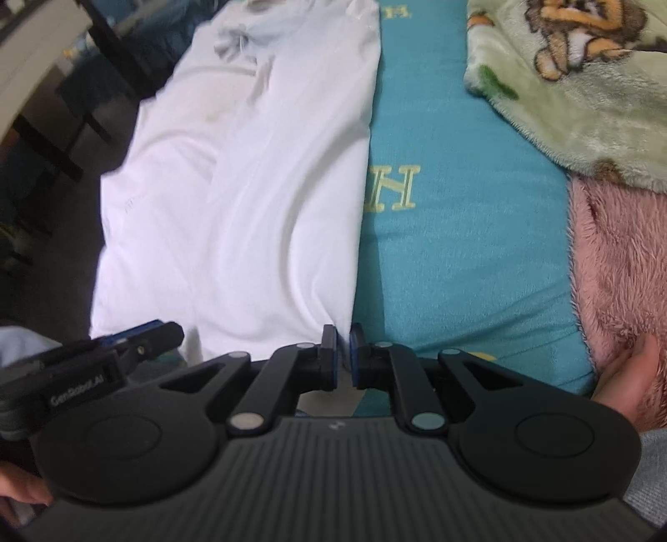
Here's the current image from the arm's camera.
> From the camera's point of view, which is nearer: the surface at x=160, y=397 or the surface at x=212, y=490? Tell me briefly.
The surface at x=212, y=490 is the nearer one.
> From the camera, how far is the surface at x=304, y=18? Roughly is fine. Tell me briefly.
About 14 inches from the camera.
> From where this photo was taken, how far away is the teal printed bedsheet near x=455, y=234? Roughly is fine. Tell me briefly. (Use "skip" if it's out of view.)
Its depth is about 9 inches.
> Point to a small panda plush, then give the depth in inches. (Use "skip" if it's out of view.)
skip
